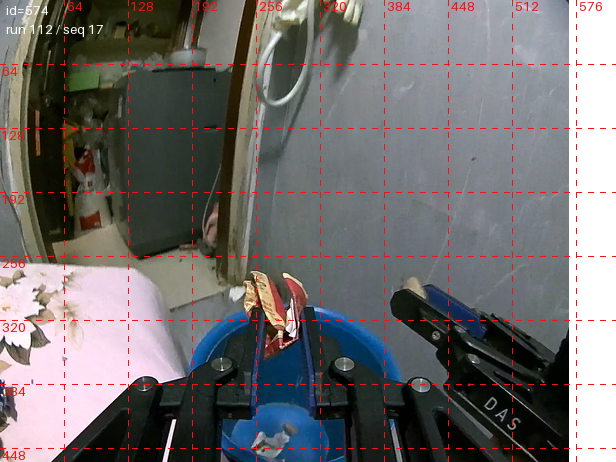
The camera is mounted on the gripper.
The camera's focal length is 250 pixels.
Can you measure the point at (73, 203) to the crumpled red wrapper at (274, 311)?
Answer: 162.7 centimetres
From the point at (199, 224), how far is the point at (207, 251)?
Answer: 14.7 centimetres
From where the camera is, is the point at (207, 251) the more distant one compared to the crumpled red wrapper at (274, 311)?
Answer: yes
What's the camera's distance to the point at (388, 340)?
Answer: 65.0 centimetres
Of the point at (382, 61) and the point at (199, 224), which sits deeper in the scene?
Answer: the point at (199, 224)
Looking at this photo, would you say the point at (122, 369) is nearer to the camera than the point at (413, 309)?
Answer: no
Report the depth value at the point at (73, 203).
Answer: 112.6 centimetres
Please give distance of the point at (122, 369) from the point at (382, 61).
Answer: 76.8 centimetres
